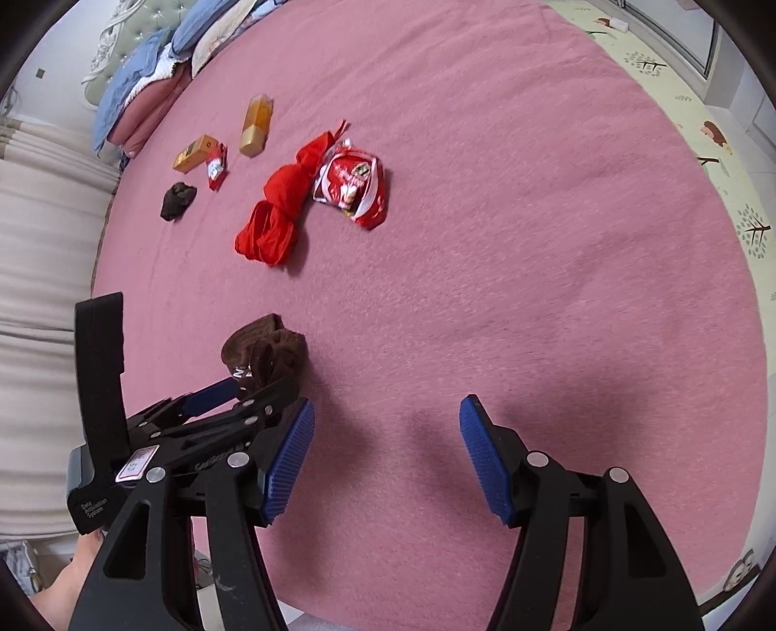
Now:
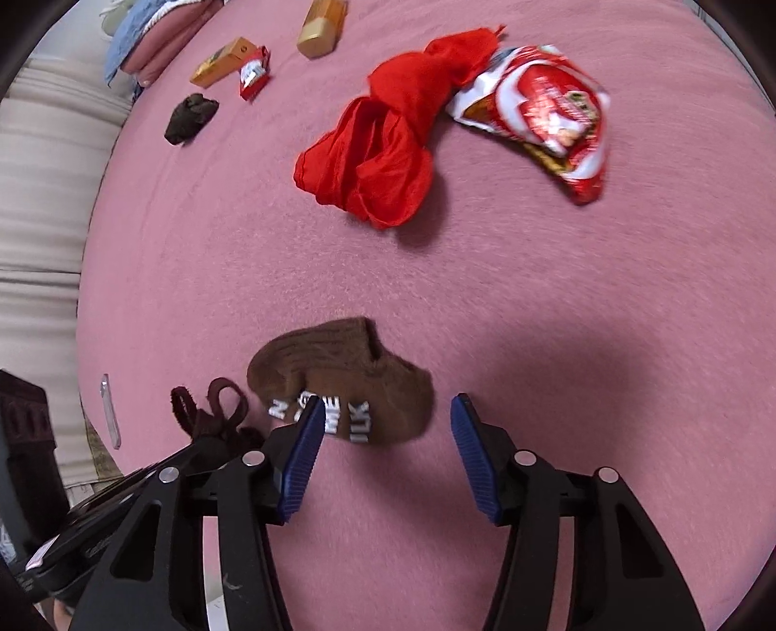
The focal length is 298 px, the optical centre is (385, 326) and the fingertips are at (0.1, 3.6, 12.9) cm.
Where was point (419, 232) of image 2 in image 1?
[296, 266]
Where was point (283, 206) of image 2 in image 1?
[239, 262]
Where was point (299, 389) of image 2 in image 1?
[248, 359]
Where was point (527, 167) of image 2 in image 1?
[344, 217]
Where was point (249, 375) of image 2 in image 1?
[222, 355]
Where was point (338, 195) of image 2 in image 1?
[254, 255]
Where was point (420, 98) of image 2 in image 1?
[287, 195]
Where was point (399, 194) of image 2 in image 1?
[274, 250]
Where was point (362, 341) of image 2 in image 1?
[271, 323]
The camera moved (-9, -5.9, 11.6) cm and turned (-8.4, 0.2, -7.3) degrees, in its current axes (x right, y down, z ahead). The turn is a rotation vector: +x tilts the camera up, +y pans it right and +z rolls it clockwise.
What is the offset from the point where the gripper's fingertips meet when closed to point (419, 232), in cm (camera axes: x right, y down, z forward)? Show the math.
Same point in image 1: (296, 266)
Lens distortion: small
Without the rotation = (296, 266) rotated by (8.4, -0.2, 7.3) degrees = (302, 207)
Shift in x = 302 − 419 = -117 px
Pixels from centre = 302 − 385 = -83 px
Depth = (focal length × move right − pixels from centre × move ahead) / shift = (298 × (-9) − (-83) × 11.6) / (-117) = (-2682 − (-962.8)) / (-117) = -1719.2 / (-117) = 14.7 cm
Right of the camera ≈ 1.7 cm
Down from the camera ≈ -4.8 cm
From the fingertips = (right, down, depth) − fingertips = (1.7, -4.8, 14.7) − (0.1, 3.6, 12.9) = (1.6, -8.4, 1.8) cm
If I closed now, would that point be between the fingertips? no
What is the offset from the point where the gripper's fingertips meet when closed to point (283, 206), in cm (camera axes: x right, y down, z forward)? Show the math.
Same point in image 1: (239, 262)
Lens distortion: too large to triangulate
Estimated depth ≈ 18.0 cm
Right of the camera ≈ -6.9 cm
Down from the camera ≈ -8.1 cm
From the fingertips = (right, down, depth) − fingertips = (-6.9, -8.1, 18.0) − (0.1, 3.6, 12.9) = (-7.0, -11.7, 5.1) cm
If I closed now, would that point be between the fingertips? no
